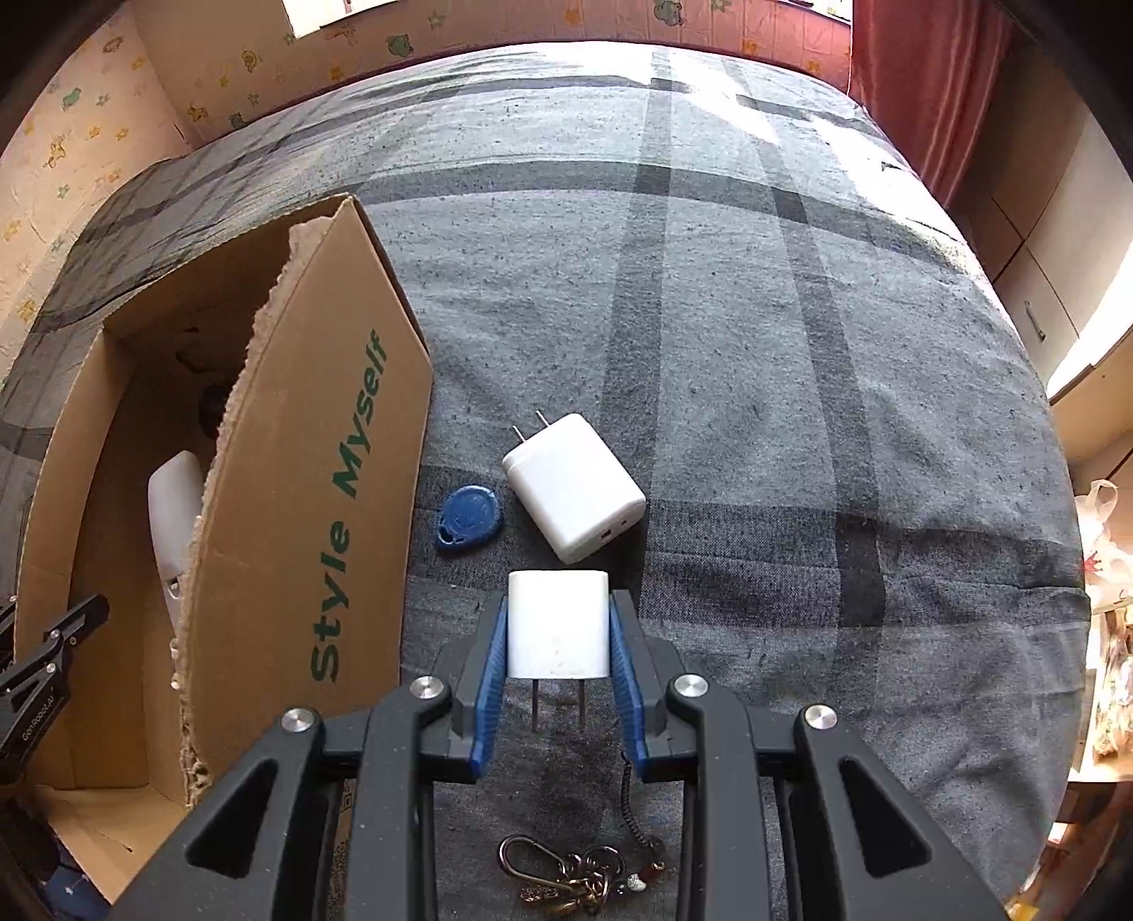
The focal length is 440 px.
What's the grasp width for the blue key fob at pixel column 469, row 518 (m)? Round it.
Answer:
0.03 m.
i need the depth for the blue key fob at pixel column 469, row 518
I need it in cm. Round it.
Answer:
19 cm.
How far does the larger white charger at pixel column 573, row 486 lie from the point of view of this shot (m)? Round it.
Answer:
0.17 m.
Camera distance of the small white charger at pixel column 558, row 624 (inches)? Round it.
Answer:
4 in.
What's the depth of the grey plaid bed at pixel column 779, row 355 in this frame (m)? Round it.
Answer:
0.21 m.
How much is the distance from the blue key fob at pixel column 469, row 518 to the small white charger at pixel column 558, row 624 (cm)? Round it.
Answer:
9 cm.
